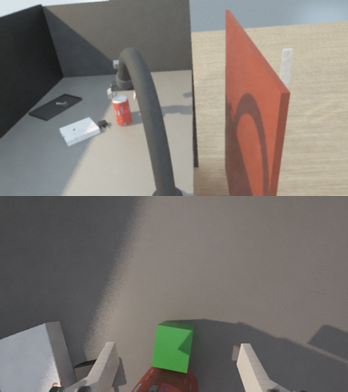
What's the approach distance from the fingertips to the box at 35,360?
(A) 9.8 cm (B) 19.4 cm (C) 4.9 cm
(C)
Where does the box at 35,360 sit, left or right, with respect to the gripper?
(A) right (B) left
(B)
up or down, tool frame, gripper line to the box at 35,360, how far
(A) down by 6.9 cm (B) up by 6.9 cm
(A)
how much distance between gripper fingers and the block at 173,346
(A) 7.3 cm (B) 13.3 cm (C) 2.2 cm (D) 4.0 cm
(D)
